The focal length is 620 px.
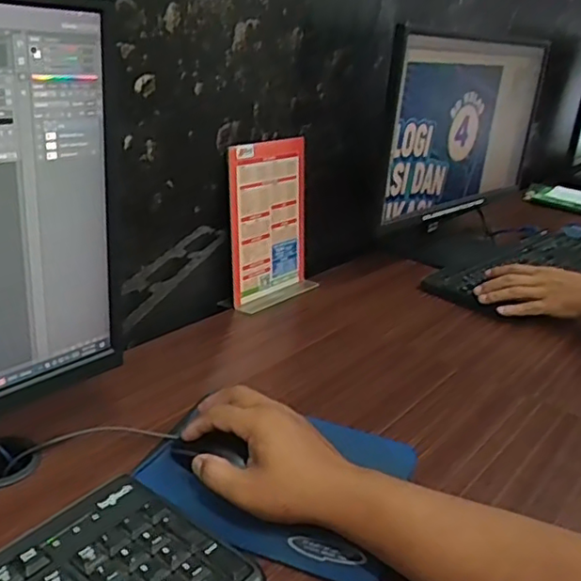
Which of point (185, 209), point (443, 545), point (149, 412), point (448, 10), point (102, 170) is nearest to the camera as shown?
point (443, 545)

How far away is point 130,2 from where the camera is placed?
1.943 feet

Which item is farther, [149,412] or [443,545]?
[149,412]

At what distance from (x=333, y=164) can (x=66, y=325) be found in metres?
0.568

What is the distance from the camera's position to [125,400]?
601mm

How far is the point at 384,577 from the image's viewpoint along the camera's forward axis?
0.436m

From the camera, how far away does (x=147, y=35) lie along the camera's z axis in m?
0.622

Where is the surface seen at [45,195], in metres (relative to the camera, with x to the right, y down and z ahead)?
(-0.173, -0.067, 0.437)

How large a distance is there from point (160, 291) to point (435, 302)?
41.6cm

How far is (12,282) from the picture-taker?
0.442 metres

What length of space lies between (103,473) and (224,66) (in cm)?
45.8

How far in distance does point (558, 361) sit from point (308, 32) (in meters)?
0.549

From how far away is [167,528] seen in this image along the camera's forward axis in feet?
1.431

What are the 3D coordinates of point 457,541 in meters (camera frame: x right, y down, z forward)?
(0.106, 0.160, 0.395)

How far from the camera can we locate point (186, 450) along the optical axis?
1.720ft

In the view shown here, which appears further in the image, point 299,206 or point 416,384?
point 299,206

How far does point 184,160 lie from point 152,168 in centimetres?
4.5

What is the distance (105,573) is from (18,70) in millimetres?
327

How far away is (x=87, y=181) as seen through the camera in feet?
1.518

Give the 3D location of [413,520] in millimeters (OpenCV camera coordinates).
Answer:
(81, 153, 412)

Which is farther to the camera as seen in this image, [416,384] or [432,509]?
[416,384]

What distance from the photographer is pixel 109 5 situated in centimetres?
43.0

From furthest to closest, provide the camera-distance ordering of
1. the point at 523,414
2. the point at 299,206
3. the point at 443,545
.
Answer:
the point at 299,206 > the point at 523,414 > the point at 443,545
